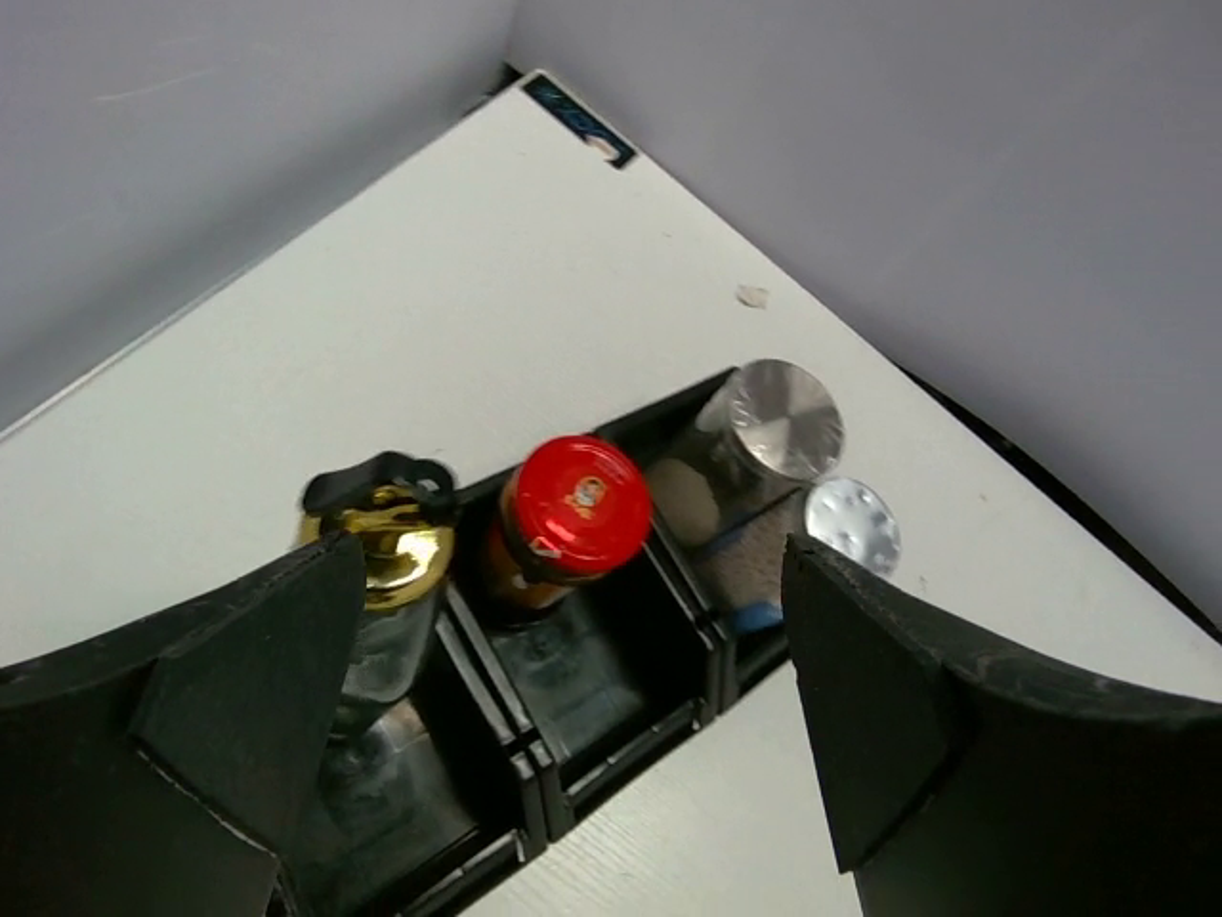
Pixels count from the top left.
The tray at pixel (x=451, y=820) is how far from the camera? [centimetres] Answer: The tray at pixel (x=451, y=820) sits about 38 centimetres away.
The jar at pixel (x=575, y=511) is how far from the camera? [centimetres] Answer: The jar at pixel (x=575, y=511) sits about 34 centimetres away.
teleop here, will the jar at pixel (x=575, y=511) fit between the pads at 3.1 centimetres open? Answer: No
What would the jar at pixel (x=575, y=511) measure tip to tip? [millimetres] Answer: Roughly 93 millimetres at its longest.
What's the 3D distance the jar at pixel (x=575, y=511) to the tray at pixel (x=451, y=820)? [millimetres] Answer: 180 millimetres or so.
